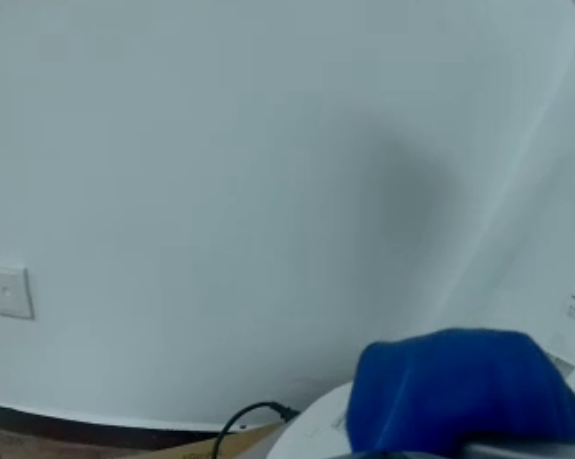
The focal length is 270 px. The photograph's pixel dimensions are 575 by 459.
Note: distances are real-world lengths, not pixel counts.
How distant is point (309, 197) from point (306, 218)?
0.108ft

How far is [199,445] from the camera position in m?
0.35

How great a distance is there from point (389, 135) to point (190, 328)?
0.45 meters

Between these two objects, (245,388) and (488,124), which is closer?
(488,124)

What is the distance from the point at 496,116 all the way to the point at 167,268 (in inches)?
24.49

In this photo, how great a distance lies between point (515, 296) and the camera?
1.498 ft

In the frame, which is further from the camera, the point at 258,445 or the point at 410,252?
the point at 410,252

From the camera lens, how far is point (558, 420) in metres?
0.05

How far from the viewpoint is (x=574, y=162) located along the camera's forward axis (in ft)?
1.26

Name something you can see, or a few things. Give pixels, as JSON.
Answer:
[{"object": "cloth", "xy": [462, 387]}]

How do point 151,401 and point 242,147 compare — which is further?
point 151,401

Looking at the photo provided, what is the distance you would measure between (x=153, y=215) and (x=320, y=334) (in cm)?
34.3

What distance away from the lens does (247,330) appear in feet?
1.52

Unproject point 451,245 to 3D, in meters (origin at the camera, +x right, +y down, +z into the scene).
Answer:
(0.327, 0.017, 0.482)

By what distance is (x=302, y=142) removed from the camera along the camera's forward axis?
1.335ft

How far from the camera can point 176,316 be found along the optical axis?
1.439ft

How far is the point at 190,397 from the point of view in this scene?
0.48 m

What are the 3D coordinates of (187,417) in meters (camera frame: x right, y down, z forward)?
(-0.239, 0.367, 0.489)
